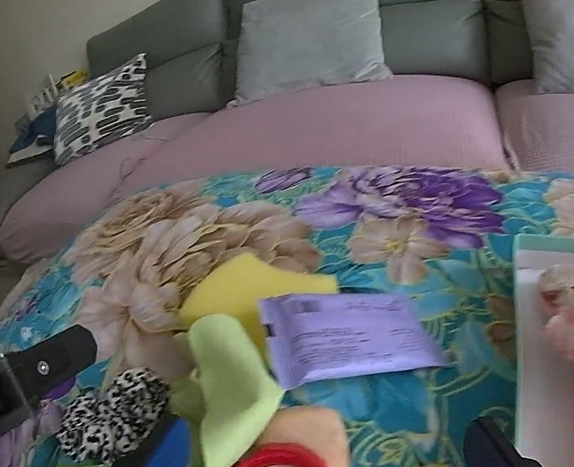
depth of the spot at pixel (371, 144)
50.1 cm.
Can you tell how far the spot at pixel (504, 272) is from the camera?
24.3 cm.
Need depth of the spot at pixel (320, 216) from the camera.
37.0 cm.
